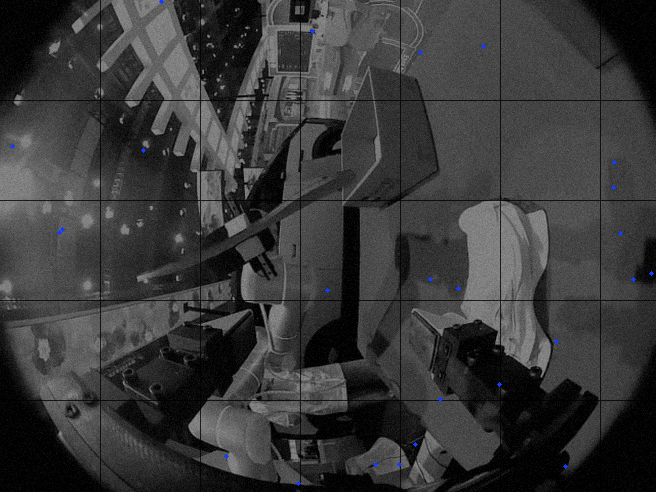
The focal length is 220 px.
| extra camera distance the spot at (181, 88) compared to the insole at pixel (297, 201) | 3.96 m |
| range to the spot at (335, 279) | 2.68 m |
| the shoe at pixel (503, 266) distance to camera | 0.17 m |
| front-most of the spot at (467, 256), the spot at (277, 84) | the spot at (467, 256) |
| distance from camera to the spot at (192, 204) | 5.97 m |
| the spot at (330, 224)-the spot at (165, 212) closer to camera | the spot at (330, 224) |
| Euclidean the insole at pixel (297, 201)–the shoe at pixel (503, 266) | 0.22 m |
